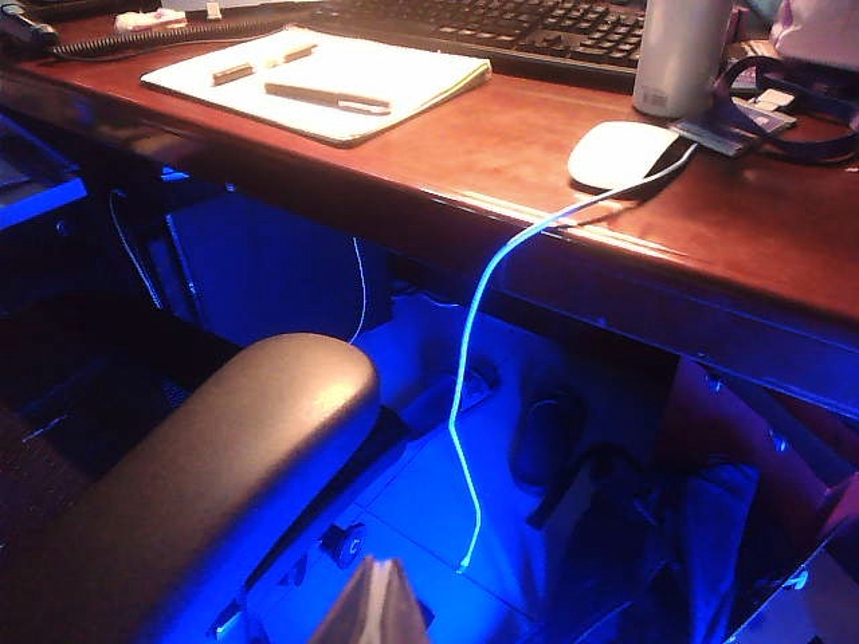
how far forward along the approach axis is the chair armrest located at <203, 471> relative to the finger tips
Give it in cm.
About 16.6 cm
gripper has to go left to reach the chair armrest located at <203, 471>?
Yes
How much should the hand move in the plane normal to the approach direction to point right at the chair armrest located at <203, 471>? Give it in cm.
Left: 11.1 cm, then down: 13.4 cm
